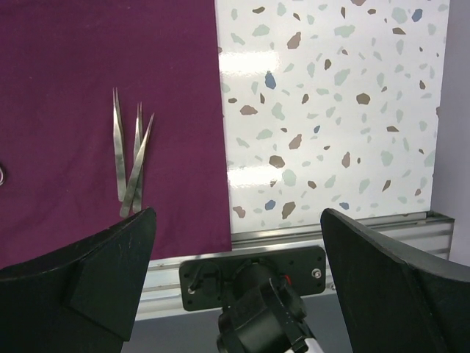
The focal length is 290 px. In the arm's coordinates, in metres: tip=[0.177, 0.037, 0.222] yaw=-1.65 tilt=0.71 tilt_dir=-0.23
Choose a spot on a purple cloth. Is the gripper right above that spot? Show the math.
Purple cloth: at (69, 51)
Going straight down, the gripper lands at: (218, 165)
Offset right in the image ≈ -0.160 m
Offset up in the image ≈ 0.127 m
Image right, in the arm's axes = (cos(yaw), sin(yaw)) = (cos(-1.65), sin(-1.65)) = (-0.079, -0.997)
Image up, in the arm's axes = (-sin(yaw), cos(yaw)) = (0.997, -0.079)
Move = offset right × image right + offset up × image up = -0.160 × (-0.079, -0.997) + 0.127 × (0.997, -0.079) = (0.139, 0.149) m
Target = tip + move = (0.177, 0.037) + (0.139, 0.149) = (0.316, 0.186) m
Distance to move = √(0.139² + 0.149²) = 0.204 m
Lined up (within 0.02 m)? 0.204 ≥ 0.02, so no
